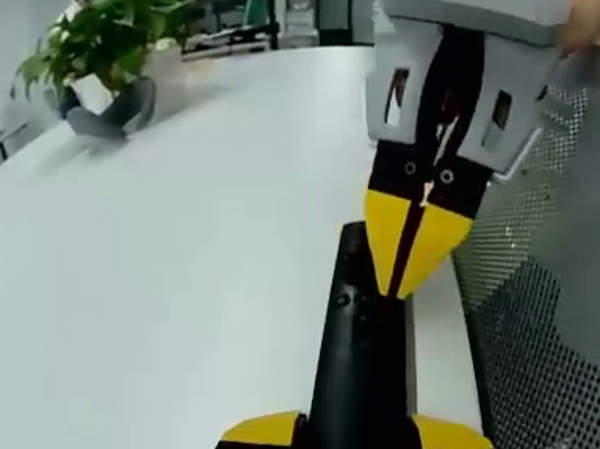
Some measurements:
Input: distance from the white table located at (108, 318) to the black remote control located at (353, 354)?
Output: 15.7 centimeters.
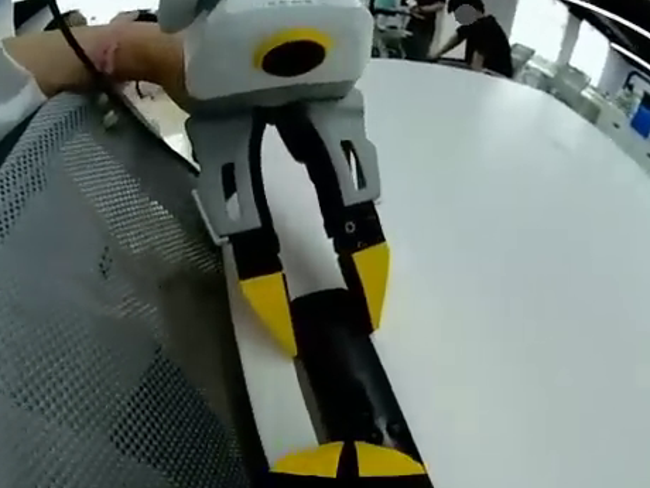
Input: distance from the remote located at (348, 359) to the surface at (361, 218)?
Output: 7.2 centimeters.
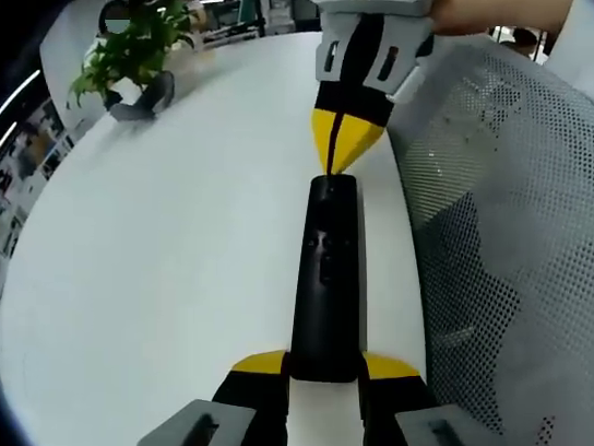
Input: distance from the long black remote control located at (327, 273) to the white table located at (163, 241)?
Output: 15.9 centimeters.
